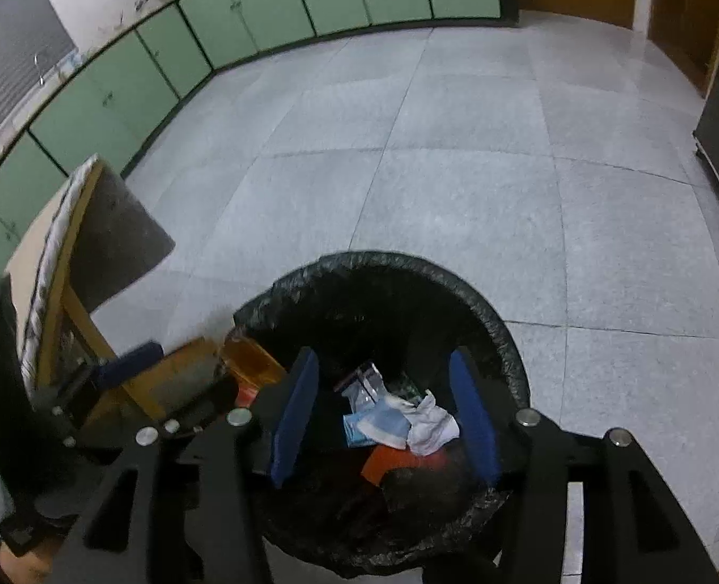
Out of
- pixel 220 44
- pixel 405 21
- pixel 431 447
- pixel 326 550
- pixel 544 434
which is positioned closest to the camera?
pixel 544 434

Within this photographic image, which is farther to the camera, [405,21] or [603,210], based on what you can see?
[405,21]

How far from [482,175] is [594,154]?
0.353 metres

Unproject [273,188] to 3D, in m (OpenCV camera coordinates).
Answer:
(-0.270, -0.316, 0.940)

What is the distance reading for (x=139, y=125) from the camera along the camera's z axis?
57.12 inches

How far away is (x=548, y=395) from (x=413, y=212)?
1.628 feet

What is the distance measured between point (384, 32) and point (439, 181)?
133.6 cm

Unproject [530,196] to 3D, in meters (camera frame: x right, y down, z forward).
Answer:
(0.397, -0.221, 0.659)

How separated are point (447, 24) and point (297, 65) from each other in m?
0.841

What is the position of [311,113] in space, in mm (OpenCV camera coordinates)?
(-196, -677, 1098)

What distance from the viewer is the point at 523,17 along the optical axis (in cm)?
118.0

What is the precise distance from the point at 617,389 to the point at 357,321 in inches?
19.04

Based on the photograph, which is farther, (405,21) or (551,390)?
(405,21)

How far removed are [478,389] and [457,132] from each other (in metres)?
0.915

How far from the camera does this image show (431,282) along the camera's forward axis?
0.325m

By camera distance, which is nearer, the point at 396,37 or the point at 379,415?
the point at 379,415

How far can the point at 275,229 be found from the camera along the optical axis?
2.793 feet

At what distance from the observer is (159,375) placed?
19.73 inches

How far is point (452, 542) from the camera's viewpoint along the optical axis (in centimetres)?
20.4

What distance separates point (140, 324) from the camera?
0.876 meters

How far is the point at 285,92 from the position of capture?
127.4 cm

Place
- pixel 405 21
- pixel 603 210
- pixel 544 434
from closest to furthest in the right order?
pixel 544 434
pixel 603 210
pixel 405 21

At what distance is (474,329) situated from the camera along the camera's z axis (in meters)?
0.302
